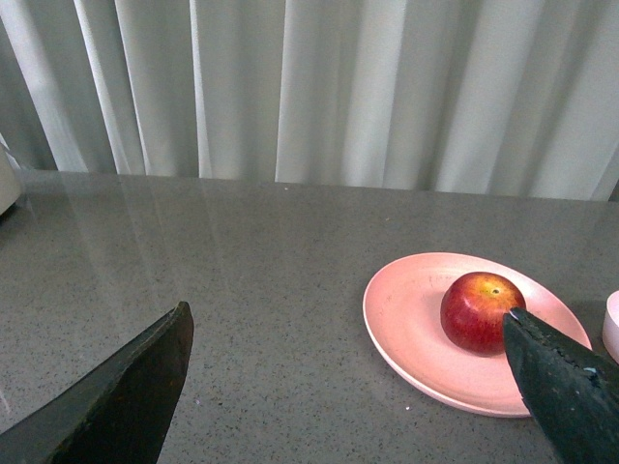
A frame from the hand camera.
### Relative to my fingertips, how far to the side is the plate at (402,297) in inches? Round it.
Right by 4in.

### Along the approach axis only, how far from the fingertips to the apple in inches? Round it.
About 8in.

### Which way must you shift to be aligned with the apple: left or right?
Right.

### I need the approach-axis distance from the fingertips to the plate. Give it in inches. Round it.
About 11in.

